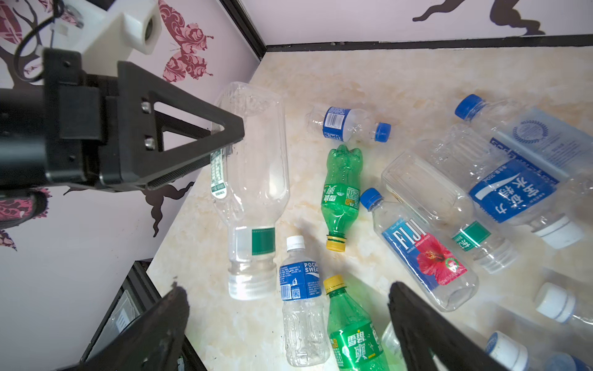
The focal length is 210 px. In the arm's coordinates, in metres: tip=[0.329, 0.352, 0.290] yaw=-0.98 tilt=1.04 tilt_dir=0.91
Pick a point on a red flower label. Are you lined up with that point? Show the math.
Red flower label: at (426, 257)
Where the gripper would land if it went straight down: (373, 293)
Gap right in the image ≈ 0.076 m
Gap up in the image ≈ 0.037 m
Image right, in the arm's axes = (cos(yaw), sin(yaw)) = (cos(-0.98), sin(-0.98)) = (0.557, -0.830)
Image up, in the arm's axes = (-sin(yaw), cos(yaw)) = (0.830, 0.557)
Move = gap right × image right + gap up × image up = 0.076 × (0.557, -0.830) + 0.037 × (0.830, 0.557) = (0.073, -0.042) m
Goal = tip + move = (0.329, 0.352) + (0.073, -0.042) = (0.402, 0.310) m
Distance to move = √(0.073² + (-0.042)²) = 0.084 m
Lined up (within 0.02 m)? 0.084 ≥ 0.02, so no
